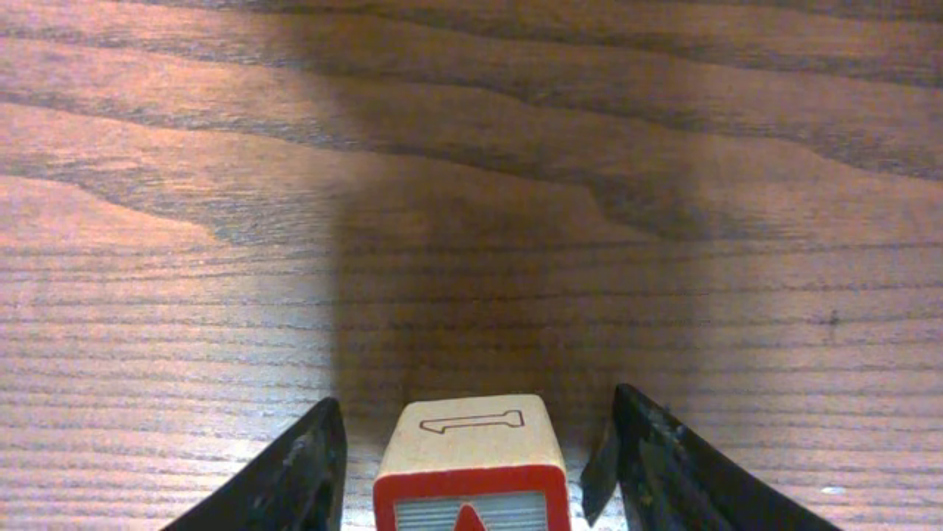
Checking: how far is the red-framed block seen at (472, 452) from my camera right now? In inches, please.
3.0

